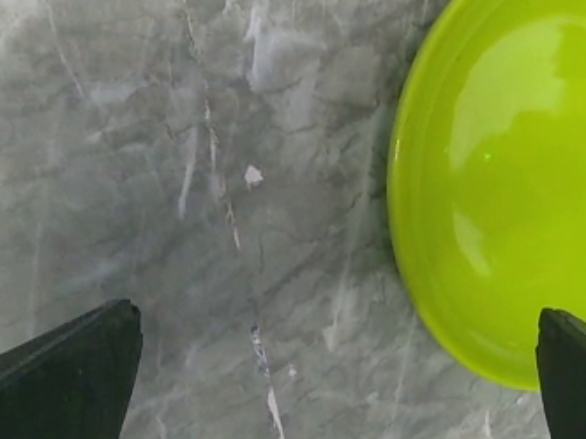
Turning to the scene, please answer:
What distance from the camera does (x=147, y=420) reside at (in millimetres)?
195

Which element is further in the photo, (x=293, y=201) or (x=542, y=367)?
(x=293, y=201)

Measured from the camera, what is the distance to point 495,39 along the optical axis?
21.0cm

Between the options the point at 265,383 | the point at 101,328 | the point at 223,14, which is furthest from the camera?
the point at 265,383

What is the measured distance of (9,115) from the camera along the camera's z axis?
171 mm

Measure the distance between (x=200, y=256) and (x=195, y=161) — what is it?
0.026m

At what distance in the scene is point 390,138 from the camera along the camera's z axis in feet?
0.694

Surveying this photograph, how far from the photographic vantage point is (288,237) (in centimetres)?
20.4

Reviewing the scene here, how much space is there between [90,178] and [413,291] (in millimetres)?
95

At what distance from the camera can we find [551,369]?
131 mm

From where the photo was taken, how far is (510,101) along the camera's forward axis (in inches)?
8.57

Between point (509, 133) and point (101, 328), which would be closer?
point (101, 328)

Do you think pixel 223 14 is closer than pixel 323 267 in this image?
Yes

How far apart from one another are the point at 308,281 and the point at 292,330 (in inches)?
0.62

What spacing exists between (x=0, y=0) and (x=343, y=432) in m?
0.155

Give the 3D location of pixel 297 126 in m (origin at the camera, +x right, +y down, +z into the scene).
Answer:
(0.002, -0.027, 0.200)

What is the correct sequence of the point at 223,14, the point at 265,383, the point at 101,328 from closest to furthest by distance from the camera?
the point at 101,328, the point at 223,14, the point at 265,383

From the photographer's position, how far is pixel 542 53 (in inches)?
8.61

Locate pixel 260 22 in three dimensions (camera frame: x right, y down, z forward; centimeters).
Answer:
(-0.8, -5.4, 19.1)

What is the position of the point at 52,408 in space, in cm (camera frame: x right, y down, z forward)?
(-3.8, 3.0, 11.2)

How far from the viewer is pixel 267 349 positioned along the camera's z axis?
207 millimetres

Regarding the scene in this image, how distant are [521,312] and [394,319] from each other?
0.046m

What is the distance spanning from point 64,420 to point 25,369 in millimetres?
15
